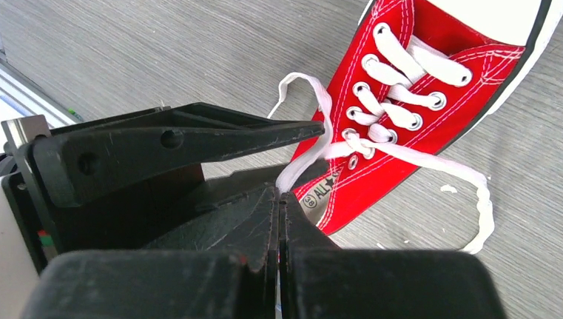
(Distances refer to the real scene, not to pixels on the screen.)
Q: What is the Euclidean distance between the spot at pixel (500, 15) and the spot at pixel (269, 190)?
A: 128 millimeters
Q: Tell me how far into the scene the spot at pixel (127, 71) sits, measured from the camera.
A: 348 millimeters
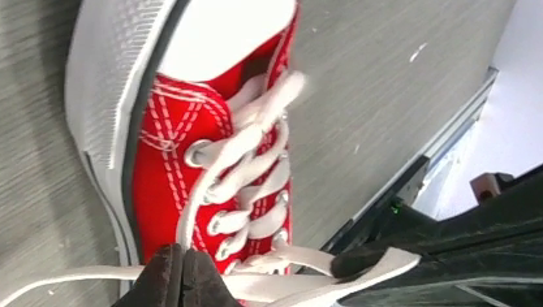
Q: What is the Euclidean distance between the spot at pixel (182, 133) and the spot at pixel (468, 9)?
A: 431 millimeters
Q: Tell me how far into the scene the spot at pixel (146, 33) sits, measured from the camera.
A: 139 millimeters
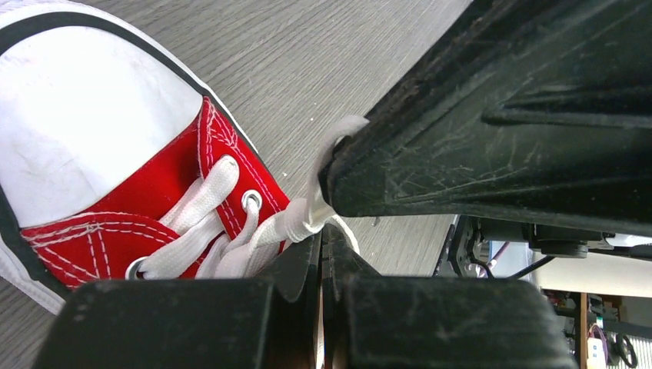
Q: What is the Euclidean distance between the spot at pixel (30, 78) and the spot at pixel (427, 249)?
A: 338 millimeters
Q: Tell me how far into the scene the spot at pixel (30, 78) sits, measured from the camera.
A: 78 millimeters
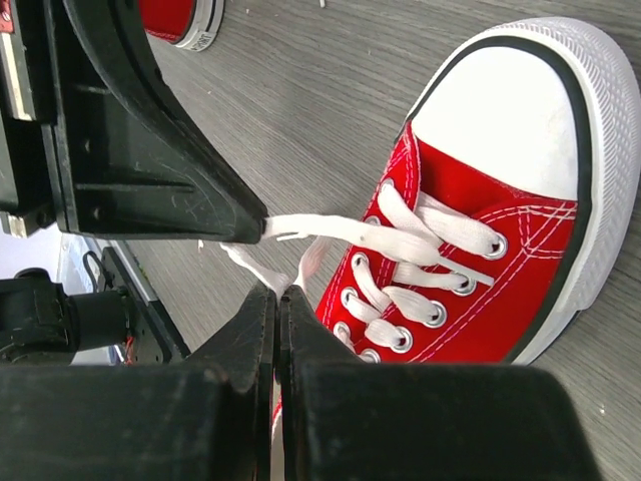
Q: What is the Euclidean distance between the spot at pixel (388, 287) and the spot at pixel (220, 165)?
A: 88 millimeters
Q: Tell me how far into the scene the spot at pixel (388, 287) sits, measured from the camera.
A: 172 millimeters
